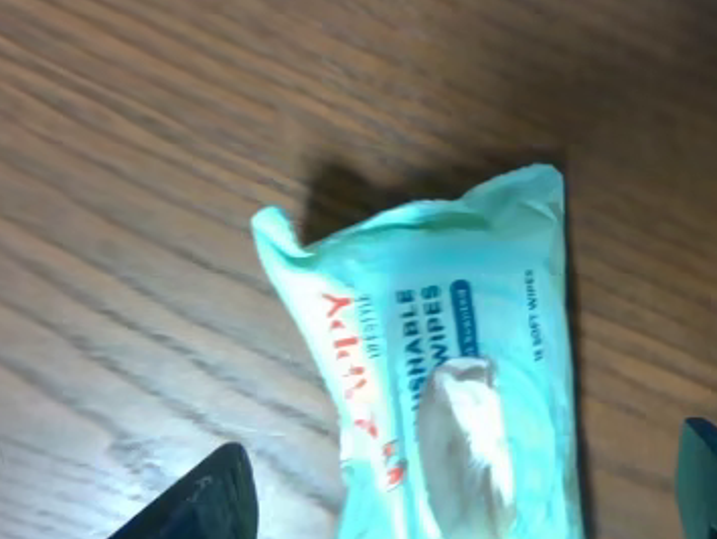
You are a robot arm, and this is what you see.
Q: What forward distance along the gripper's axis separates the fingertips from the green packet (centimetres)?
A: 5.4cm
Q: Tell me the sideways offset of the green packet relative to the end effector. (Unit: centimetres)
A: 0.5cm to the left
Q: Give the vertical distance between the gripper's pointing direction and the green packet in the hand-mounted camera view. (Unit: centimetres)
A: 0.2cm up
